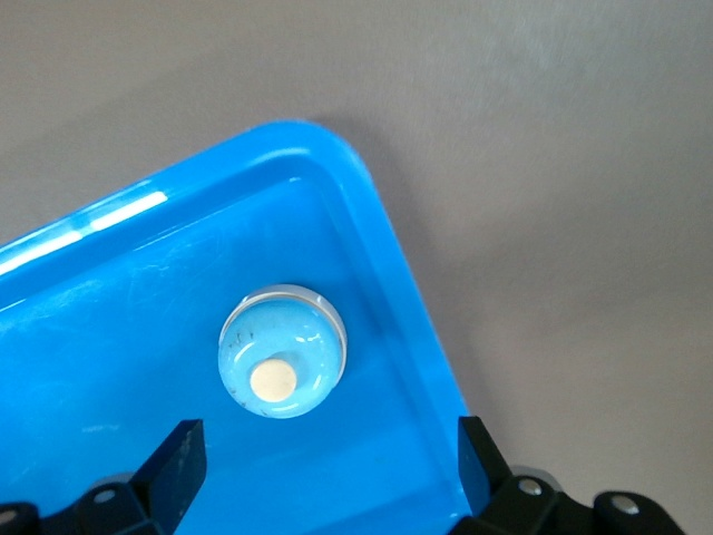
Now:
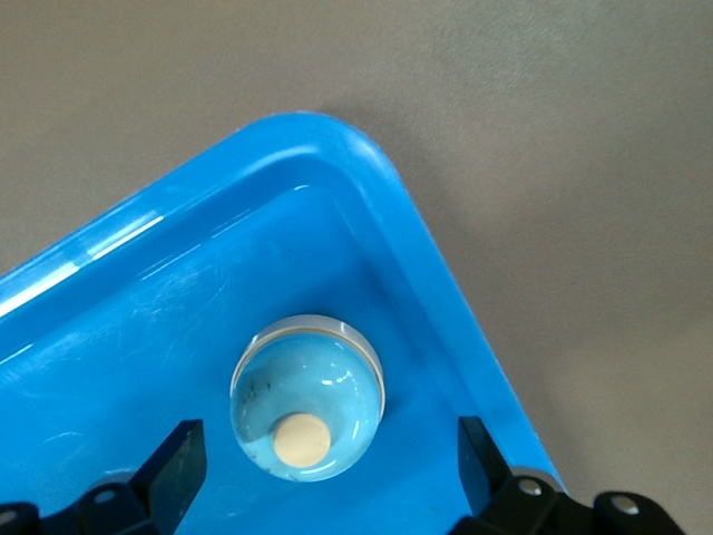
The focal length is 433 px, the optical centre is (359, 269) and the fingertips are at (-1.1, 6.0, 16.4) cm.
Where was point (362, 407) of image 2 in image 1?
[326, 363]
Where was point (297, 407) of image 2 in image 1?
[273, 354]
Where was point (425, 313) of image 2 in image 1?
[383, 292]
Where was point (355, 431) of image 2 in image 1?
[318, 381]
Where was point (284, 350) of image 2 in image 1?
[267, 310]
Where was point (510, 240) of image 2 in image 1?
[462, 241]
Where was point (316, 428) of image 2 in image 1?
[286, 371]
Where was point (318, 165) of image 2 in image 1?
[309, 164]
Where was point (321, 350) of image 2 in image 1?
[298, 313]
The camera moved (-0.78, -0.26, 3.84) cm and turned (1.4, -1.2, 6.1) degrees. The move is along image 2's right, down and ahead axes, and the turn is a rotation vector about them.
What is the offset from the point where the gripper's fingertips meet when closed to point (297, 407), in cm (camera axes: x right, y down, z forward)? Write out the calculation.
Same point in image 1: (273, 354)
Lens distortion: small
Without the rotation = (273, 354) rotated by (-1.4, 1.2, -6.1) degrees = (292, 373)
Parallax in y = 373 - 407 = -34 px
Pixels from centre = 373 - 269 = 104 px
Depth = (focal length * move down - pixels from centre * move ahead) / parallax = (433 * (-0.26) - 104 * 3.84) / (-34) = (-112.58 - 399.36) / (-34) = -511.94 / (-34) = 15.1 cm
Right of the camera = (x - centre x) * depth / focal length = (297 - 359) * 15.1 / 433 = -2.2 cm
Down from the camera = (y - centre y) * depth / focal length = (407 - 269) * 15.1 / 433 = 4.8 cm
From the fingertips = (right, down, depth) - fingertips = (-2.2, 4.8, 15.1) - (-1.1, 6.0, 16.4) = (-1.1, -1.2, -1.3) cm
If I closed now, would that point be between the fingertips? maybe
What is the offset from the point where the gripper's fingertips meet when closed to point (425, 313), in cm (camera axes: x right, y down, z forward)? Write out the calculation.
Same point in image 1: (383, 292)
Lens distortion: small
Without the rotation = (383, 292) rotated by (-1.4, 1.2, -6.1) degrees = (395, 299)
Parallax in x = 395 - 425 = -30 px
Pixels from centre = 395 - 359 = 36 px
Depth = (focal length * move right - pixels from centre * move ahead) / parallax = (433 * (-0.78) - 36 * 3.84) / (-30) = (-337.74 - 138.24) / (-30) = -475.98 / (-30) = 15.9 cm
Right of the camera = (x - centre x) * depth / focal length = (425 - 359) * 15.9 / 433 = 2.4 cm
Down from the camera = (y - centre y) * depth / focal length = (313 - 269) * 15.9 / 433 = 1.6 cm
From the fingertips = (right, down, depth) - fingertips = (2.4, 1.6, 15.9) - (-1.1, 6.0, 16.4) = (3.5, -4.4, -0.5) cm
If I closed now, would that point be between the fingertips? no
